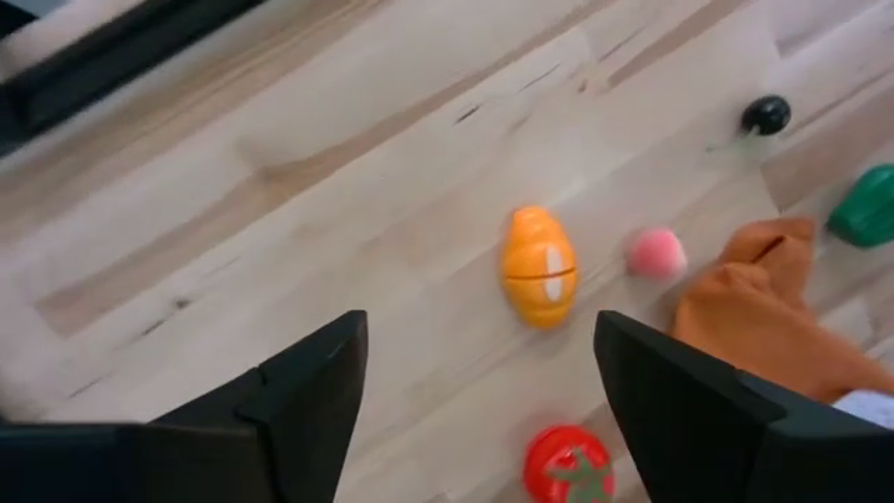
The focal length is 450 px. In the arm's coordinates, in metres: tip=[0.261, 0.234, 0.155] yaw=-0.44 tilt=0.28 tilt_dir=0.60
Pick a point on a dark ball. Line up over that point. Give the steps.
Dark ball: at (768, 112)
Spot straight below the gripper: (428, 257)
Error right in the image ≈ 0.210 m
Error up in the image ≈ 0.088 m
Image right, in the arm's axes = (cos(yaw), sin(yaw)) = (cos(-0.44), sin(-0.44)) = (0.905, -0.426)
Image up, in the arm's axes = (-sin(yaw), cos(yaw)) = (0.426, 0.905)
Move = error right × image right + error up × image up = 0.210 × (0.905, -0.426) + 0.088 × (0.426, 0.905) = (0.228, -0.010) m
Goal = tip + move = (0.261, 0.234) + (0.228, -0.010) = (0.489, 0.224) m
Length of the move = √(0.228² + (-0.010)²) = 0.228 m
Lined up to begin with (within 0.02 m)? 0.228 ≥ 0.02, so no
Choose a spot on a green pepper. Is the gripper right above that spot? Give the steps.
Green pepper: at (861, 221)
Spot straight below the gripper: (428, 257)
Error right in the image ≈ 0.279 m
Error up in the image ≈ 0.021 m
Image right, in the arm's axes = (cos(yaw), sin(yaw)) = (cos(-0.44), sin(-0.44)) = (0.905, -0.426)
Image up, in the arm's axes = (-sin(yaw), cos(yaw)) = (0.426, 0.905)
Move = error right × image right + error up × image up = 0.279 × (0.905, -0.426) + 0.021 × (0.426, 0.905) = (0.261, -0.100) m
Goal = tip + move = (0.261, 0.234) + (0.261, -0.100) = (0.522, 0.134) m
Length of the move = √(0.261² + (-0.100)²) = 0.280 m
Lined up (within 0.02 m)? 0.280 ≥ 0.02, so no
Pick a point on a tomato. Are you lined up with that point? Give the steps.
Tomato: at (569, 477)
Spot straight below the gripper: (428, 257)
Error right in the image ≈ 0.076 m
Error up in the image ≈ -0.124 m
Image right, in the arm's axes = (cos(yaw), sin(yaw)) = (cos(-0.44), sin(-0.44)) = (0.905, -0.426)
Image up, in the arm's axes = (-sin(yaw), cos(yaw)) = (0.426, 0.905)
Move = error right × image right + error up × image up = 0.076 × (0.905, -0.426) + (-0.124) × (0.426, 0.905) = (0.016, -0.145) m
Goal = tip + move = (0.261, 0.234) + (0.016, -0.145) = (0.277, 0.089) m
Length of the move = √(0.016² + (-0.145)²) = 0.146 m
Lined up (within 0.02 m)? 0.146 ≥ 0.02, so no
